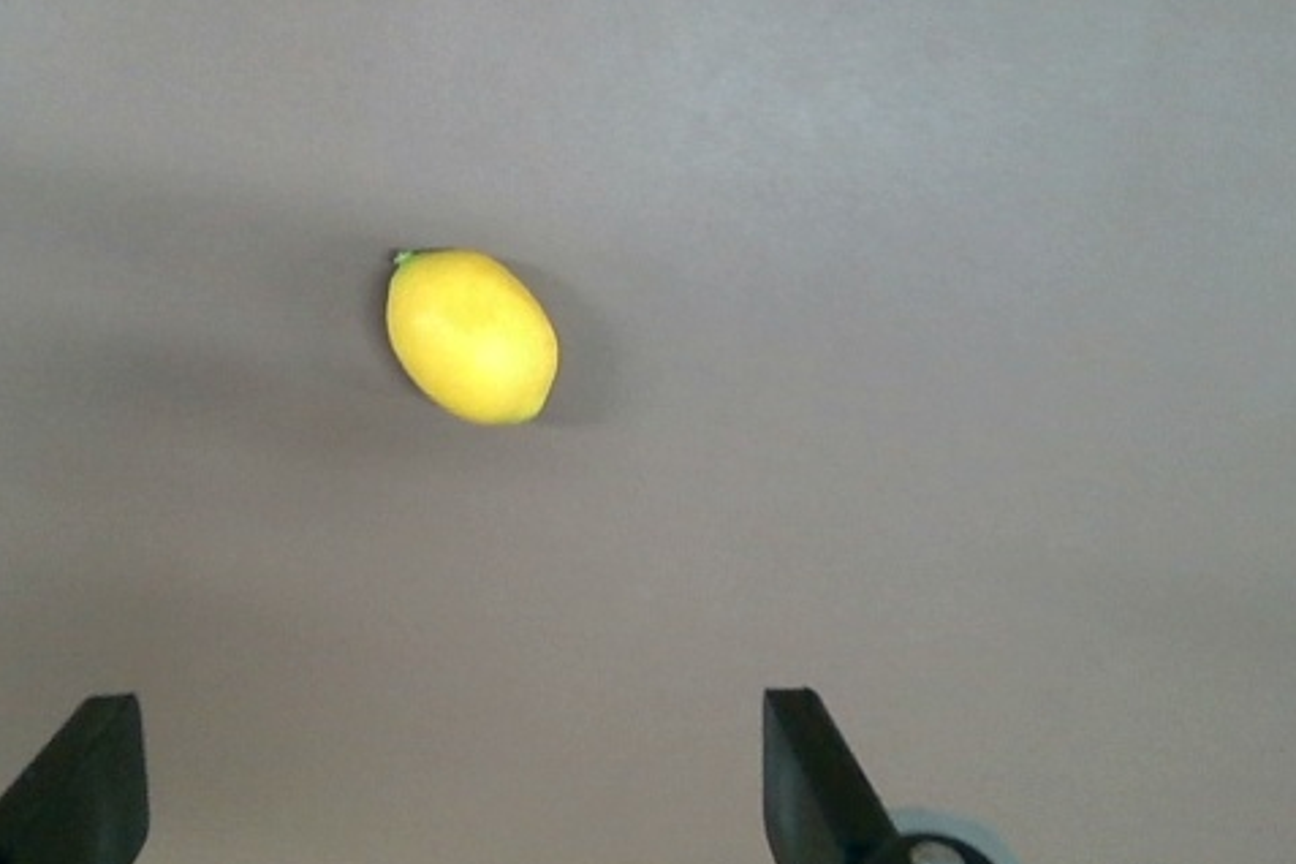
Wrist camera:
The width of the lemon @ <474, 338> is 6.9 cm.
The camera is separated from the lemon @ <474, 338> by 43.0 cm.
